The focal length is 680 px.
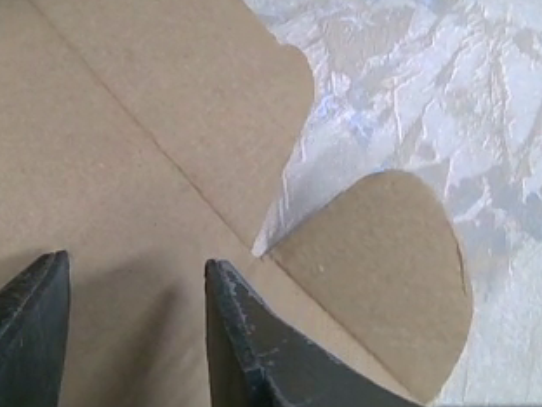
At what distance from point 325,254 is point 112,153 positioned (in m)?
0.06

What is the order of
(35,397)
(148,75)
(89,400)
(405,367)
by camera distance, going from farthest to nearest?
(405,367)
(148,75)
(89,400)
(35,397)

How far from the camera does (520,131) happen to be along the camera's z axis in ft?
0.79

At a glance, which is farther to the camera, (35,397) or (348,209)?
(348,209)

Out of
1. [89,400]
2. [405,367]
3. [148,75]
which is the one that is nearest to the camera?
[89,400]

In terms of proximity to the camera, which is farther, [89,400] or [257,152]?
[257,152]

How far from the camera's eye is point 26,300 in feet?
0.37

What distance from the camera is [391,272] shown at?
197mm

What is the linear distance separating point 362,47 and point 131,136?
0.08 metres

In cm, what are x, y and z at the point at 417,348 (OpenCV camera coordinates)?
(4.0, 4.0, 19.6)

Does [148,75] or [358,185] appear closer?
[148,75]

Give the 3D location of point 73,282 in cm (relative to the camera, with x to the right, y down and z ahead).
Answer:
(-4.4, 1.8, 15.0)

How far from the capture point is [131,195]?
160 mm

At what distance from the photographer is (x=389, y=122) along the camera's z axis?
0.21 metres

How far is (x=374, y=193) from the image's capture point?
0.655 feet

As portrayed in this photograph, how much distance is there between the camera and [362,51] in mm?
210

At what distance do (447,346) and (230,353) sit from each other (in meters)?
0.12

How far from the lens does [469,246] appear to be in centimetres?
21.9

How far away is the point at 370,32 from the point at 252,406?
158 mm

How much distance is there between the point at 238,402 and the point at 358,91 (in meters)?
0.13

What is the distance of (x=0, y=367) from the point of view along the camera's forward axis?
0.281ft

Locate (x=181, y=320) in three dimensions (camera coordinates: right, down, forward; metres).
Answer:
(-0.022, 0.028, 0.162)
